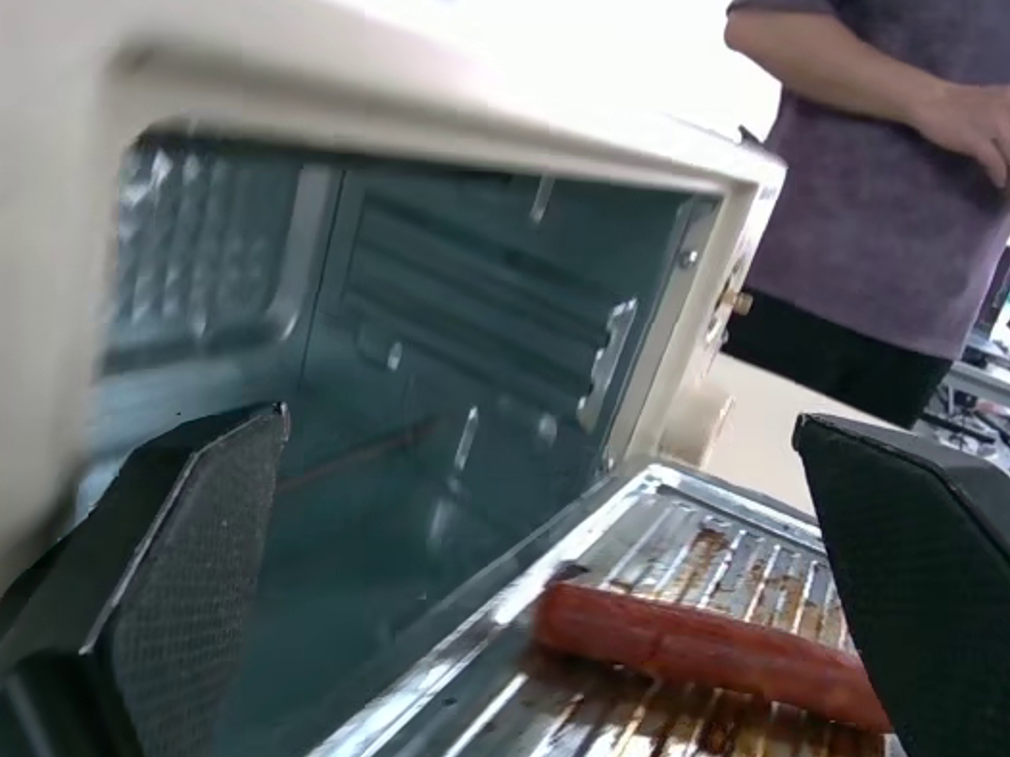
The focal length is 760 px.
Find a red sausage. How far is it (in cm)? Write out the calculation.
Pixel: (682, 644)
Endpoints: (710, 684), (726, 616)
Span in pixels = √((726 - 710)² + (684 - 616)²) = 70 px
True span ≈ 2.0 cm
Distance from the camera = focal length × true span / span in pixels = 760 × 2.0 / 70 = 21.7 cm
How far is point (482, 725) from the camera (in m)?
0.190
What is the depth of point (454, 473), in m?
0.371
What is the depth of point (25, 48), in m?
0.071
